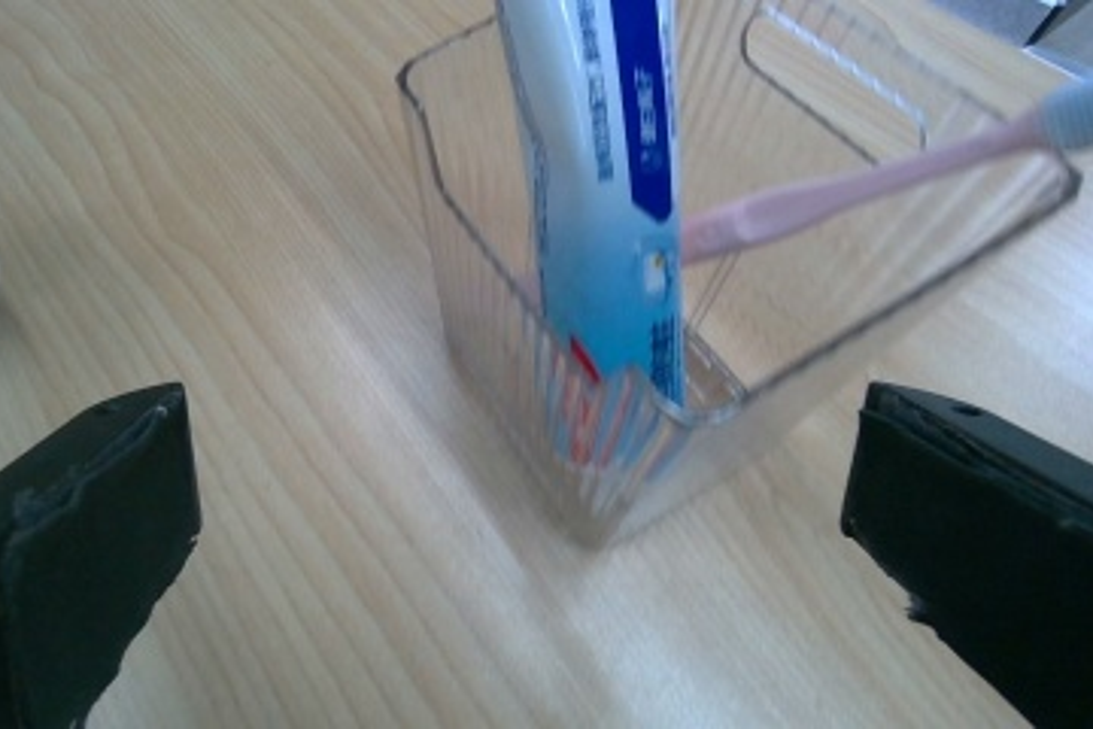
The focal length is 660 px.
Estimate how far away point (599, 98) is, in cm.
13.9
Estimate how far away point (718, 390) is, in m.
0.23
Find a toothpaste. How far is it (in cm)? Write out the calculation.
Position in the image: (587, 47)
Edges: (531, 203), (674, 199)
Apparent size = sqrt((674 - 531)**2 + (203 - 199)**2) = 143 px
Physical size ~ 3.2 cm
Distance from the camera = focal length * physical size / apparent size = 660 * 3.2 / 143 = 14.8 cm
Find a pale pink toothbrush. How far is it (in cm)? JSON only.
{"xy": [1064, 126], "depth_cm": 12.4}
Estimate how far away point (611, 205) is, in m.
0.15
